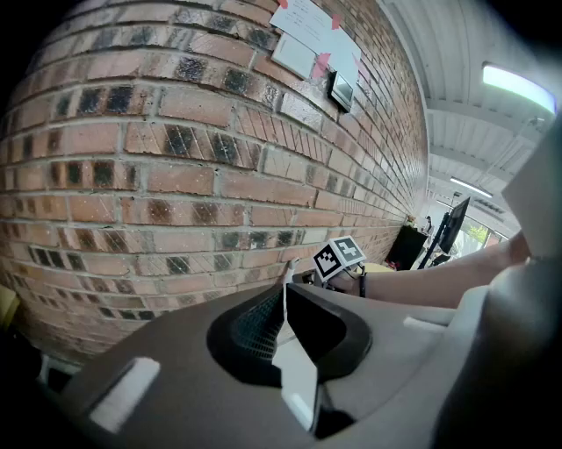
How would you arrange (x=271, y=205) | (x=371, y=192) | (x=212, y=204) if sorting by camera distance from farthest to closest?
(x=371, y=192)
(x=271, y=205)
(x=212, y=204)

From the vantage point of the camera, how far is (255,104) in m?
0.188

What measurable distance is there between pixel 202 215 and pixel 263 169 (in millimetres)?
148

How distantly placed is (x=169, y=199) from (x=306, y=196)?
0.992 feet

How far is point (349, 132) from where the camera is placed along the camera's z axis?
1.072 ft

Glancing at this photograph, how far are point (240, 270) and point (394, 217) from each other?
1.413m

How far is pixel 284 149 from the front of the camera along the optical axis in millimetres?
256

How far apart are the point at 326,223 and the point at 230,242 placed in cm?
31.2

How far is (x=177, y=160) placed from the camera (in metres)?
0.168

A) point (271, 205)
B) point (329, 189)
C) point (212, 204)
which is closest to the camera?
point (212, 204)

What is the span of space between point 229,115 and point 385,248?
188.2cm

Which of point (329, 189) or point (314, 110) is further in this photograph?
point (329, 189)

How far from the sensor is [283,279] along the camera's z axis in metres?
0.446

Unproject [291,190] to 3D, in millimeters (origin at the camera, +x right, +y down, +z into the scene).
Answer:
(24, -77, 310)

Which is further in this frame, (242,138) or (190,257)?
(190,257)

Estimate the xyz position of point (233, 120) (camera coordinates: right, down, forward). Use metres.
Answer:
(-0.082, -0.174, 0.184)

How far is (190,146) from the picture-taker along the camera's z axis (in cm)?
16.9

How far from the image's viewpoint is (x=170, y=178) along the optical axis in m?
0.172

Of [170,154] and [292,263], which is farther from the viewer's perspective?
[292,263]

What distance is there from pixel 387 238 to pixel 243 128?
1648mm

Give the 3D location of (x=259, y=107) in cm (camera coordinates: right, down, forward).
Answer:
(-4.0, -21.0, 19.3)

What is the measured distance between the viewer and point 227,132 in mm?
189

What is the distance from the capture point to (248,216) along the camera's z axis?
0.917ft
